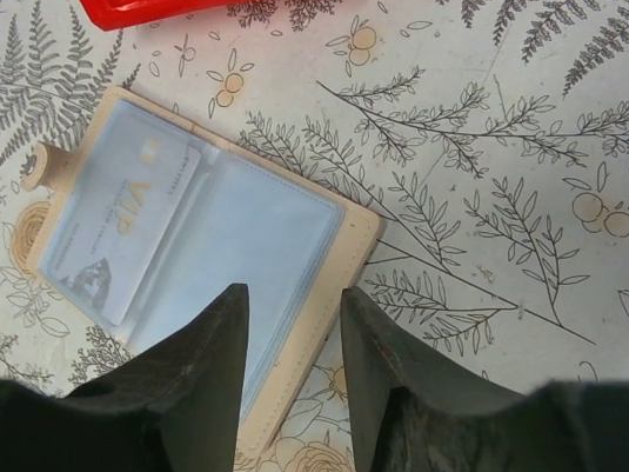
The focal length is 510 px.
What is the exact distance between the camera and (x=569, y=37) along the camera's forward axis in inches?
7.00

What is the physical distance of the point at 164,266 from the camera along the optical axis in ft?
0.718

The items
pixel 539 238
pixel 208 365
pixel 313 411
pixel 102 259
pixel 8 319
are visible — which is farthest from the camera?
pixel 8 319

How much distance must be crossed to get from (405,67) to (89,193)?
15.7 cm

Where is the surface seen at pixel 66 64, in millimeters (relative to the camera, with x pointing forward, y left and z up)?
(271, 136, 94)

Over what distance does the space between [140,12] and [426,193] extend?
0.144m

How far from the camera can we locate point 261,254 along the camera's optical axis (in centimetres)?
20.2

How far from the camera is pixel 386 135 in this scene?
0.198 metres

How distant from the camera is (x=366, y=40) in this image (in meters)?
0.206

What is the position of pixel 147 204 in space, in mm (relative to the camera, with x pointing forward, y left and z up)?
(227, 75, 14)

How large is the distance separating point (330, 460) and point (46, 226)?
7.05 inches

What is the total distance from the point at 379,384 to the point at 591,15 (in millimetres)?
158

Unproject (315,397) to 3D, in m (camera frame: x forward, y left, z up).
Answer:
(0.194, 0.000, -0.061)

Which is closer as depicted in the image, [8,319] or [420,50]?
[420,50]

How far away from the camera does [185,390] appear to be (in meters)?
0.074

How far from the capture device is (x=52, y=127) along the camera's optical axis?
26.9 cm

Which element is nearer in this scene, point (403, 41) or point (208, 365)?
point (208, 365)

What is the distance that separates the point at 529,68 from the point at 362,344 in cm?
12.8

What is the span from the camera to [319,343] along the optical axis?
0.191 m

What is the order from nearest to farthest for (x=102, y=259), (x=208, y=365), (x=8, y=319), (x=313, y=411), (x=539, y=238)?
(x=208, y=365) < (x=539, y=238) < (x=313, y=411) < (x=102, y=259) < (x=8, y=319)

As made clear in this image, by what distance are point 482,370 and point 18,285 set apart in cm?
23.4

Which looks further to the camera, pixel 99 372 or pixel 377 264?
pixel 99 372

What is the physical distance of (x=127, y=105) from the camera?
24.3 centimetres
